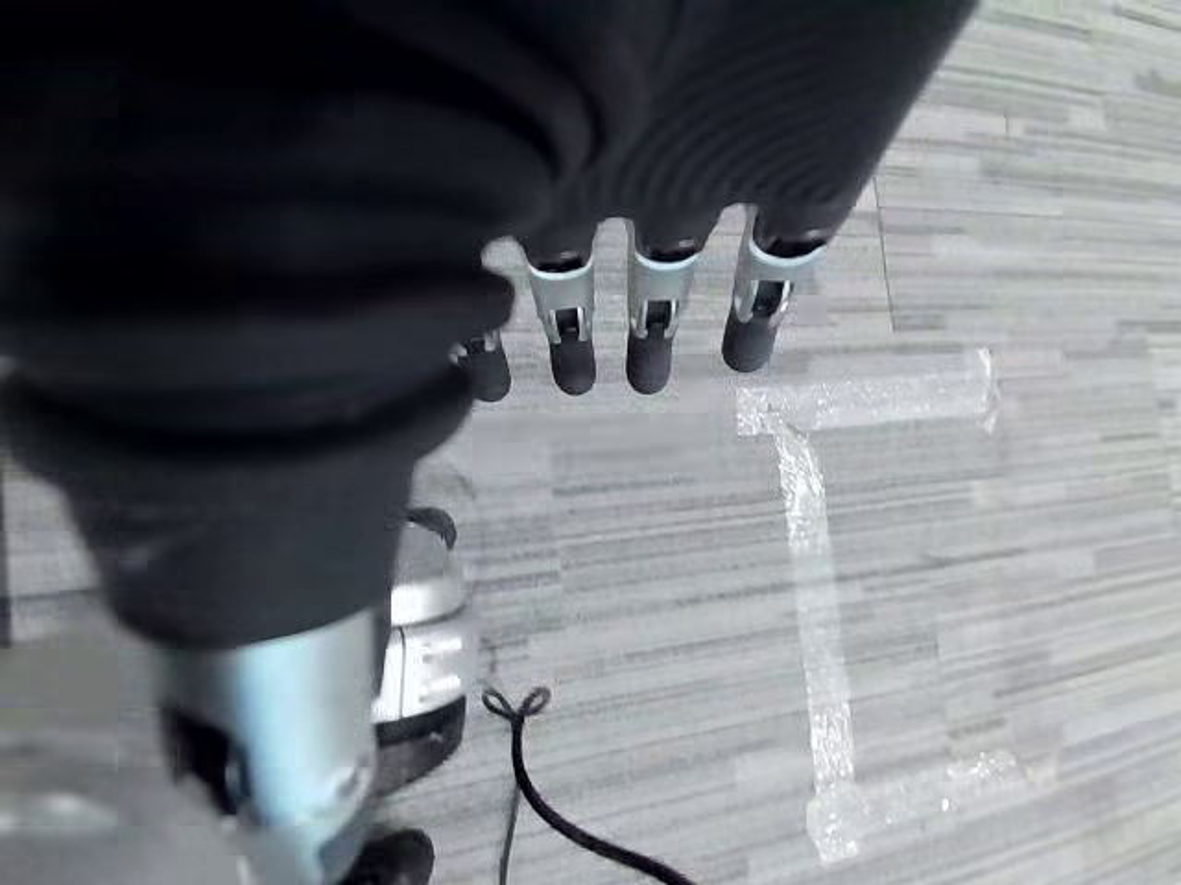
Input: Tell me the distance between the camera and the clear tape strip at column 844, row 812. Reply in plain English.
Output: Its depth is about 67.7 centimeters.
